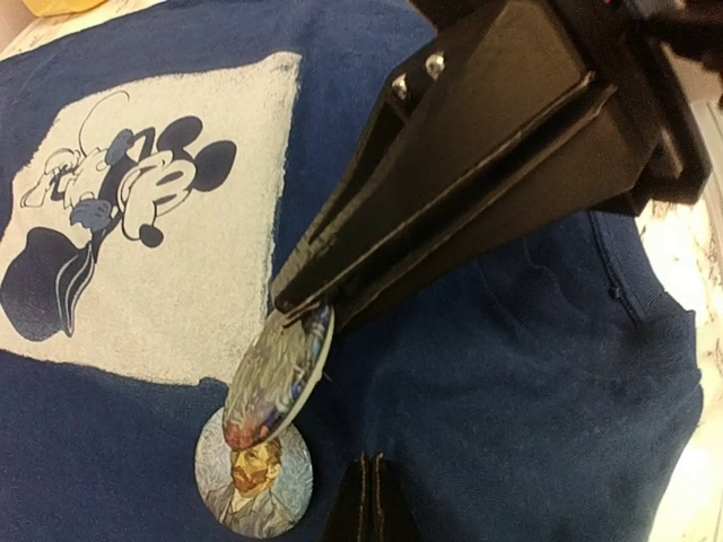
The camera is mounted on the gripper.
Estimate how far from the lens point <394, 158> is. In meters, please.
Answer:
0.065
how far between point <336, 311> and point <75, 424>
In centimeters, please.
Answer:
12.6
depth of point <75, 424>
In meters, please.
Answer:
0.114
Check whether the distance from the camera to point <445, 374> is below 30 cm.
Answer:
yes
